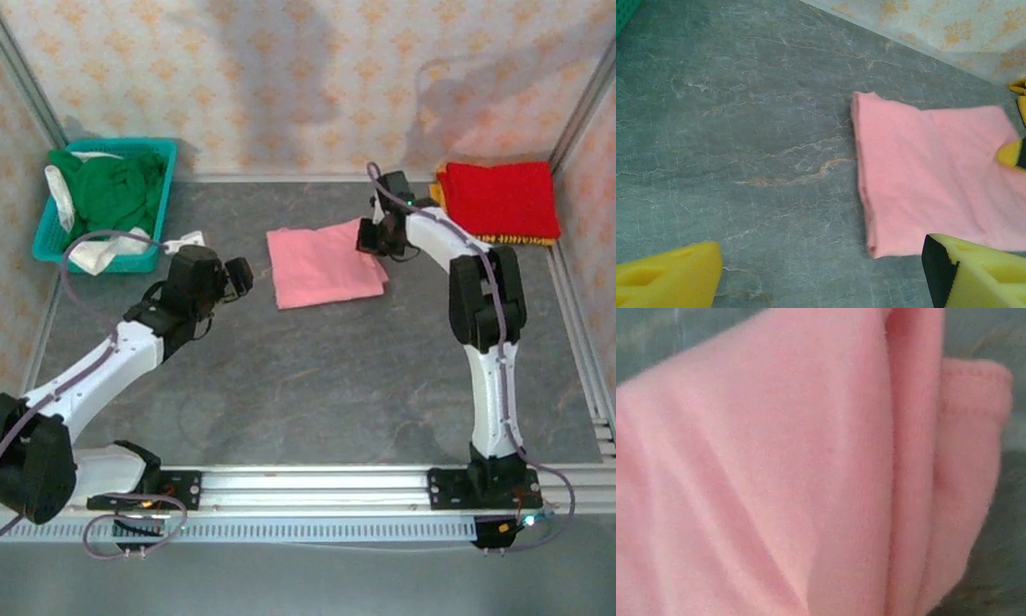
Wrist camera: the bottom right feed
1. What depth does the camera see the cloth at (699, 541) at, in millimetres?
~139 mm.
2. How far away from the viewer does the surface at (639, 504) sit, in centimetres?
~15.4 cm.
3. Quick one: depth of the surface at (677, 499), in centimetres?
~14.3 cm.
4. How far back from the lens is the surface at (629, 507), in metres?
~0.156 m.
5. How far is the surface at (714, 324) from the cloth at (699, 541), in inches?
~3.0 in.
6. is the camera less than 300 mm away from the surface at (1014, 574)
Yes.
